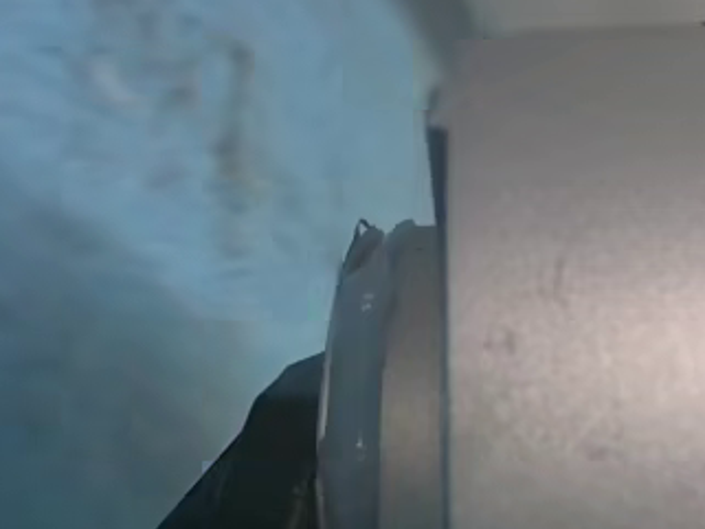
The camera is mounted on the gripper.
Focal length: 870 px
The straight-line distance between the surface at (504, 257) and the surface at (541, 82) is 0.019m.
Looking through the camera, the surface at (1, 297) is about 0.154m away.
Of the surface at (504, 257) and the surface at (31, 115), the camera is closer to the surface at (504, 257).
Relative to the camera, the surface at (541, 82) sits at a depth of 0.074m.
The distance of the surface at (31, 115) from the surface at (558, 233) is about 0.146m.
